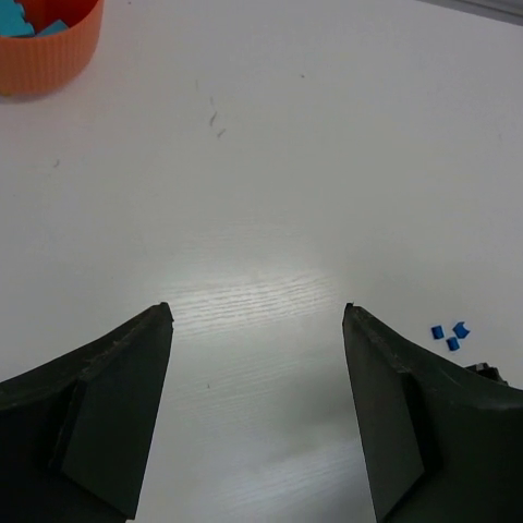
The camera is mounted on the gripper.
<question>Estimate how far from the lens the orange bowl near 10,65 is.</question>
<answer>Around 32.3 cm.</answer>
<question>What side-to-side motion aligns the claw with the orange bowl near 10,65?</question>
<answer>19.3 cm left.</answer>
